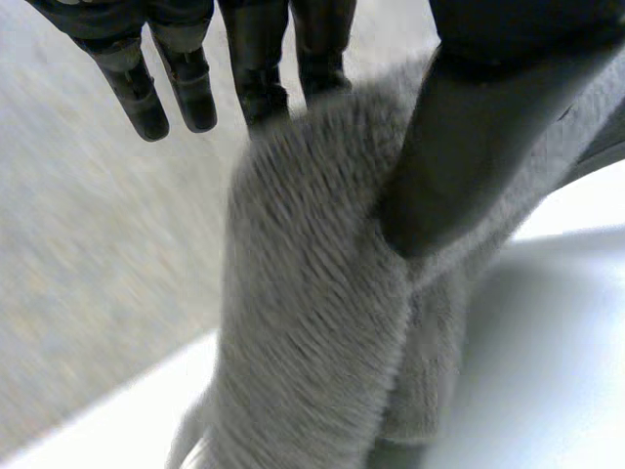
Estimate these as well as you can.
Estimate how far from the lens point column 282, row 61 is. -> Looks like 74.8 centimeters.
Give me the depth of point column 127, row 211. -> 59.3 centimeters.
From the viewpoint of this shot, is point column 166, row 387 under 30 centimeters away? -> nope
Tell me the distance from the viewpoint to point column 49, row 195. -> Point column 49, row 195 sits about 54.2 centimeters away.
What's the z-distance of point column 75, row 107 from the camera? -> It's 56.5 centimeters away.
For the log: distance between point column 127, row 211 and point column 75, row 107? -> I get 16.8 centimeters.
